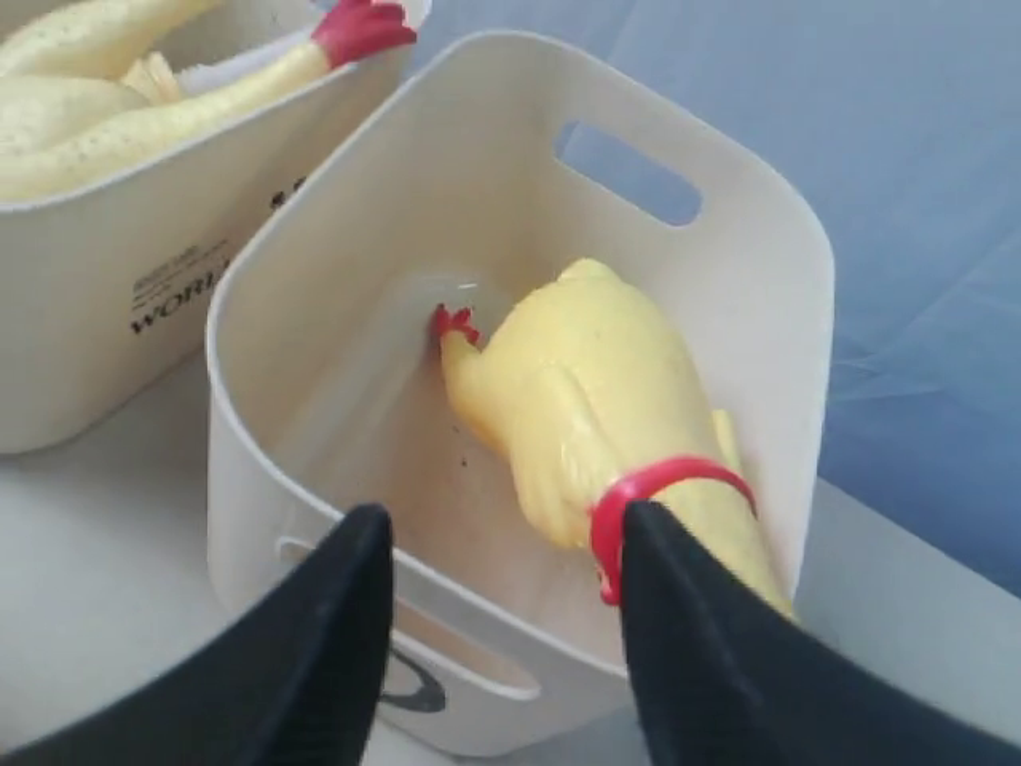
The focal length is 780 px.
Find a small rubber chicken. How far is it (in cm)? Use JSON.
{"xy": [583, 391], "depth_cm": 23.7}
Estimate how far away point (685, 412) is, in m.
0.234
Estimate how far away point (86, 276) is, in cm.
23.8
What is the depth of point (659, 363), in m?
0.250
